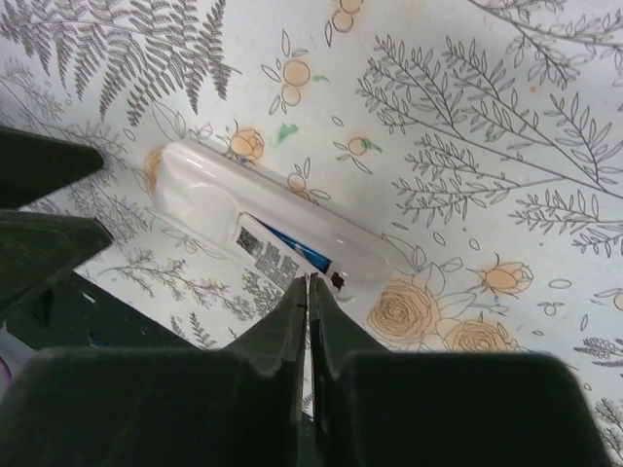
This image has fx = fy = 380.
[INFO] the spot at pixel (x=282, y=90) distance to camera (inches): 7.0
[INFO] the spot at pixel (x=487, y=73) depth value (inches): 5.7
[INFO] camera depth of the spot at pixel (x=426, y=79) (inches): 6.1
